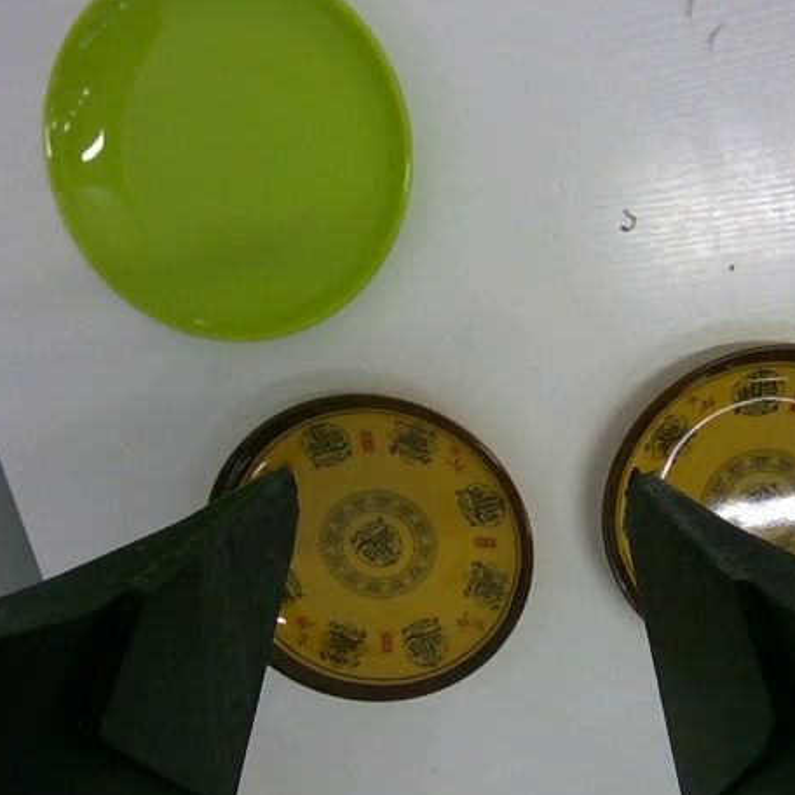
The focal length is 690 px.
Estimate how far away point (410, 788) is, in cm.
35.6
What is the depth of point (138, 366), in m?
0.31
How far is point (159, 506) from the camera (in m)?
0.33
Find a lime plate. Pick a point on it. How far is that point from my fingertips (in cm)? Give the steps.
Where the fingertips would meet: pixel (458, 487), depth ≈ 14.9 cm
Lime plate: pixel (225, 149), depth ≈ 28.5 cm
Forward = object depth - fingertip depth = 28.5 - 14.9 = 13.6 cm
Right of the fingertips ≈ -10.4 cm
Down from the fingertips ≈ -12.5 cm
Total distance = sqrt(forward^2 + right^2 + down^2) = sqrt(13.6^2 + (-10.4)^2 + (-12.5)^2) = 21.2 cm
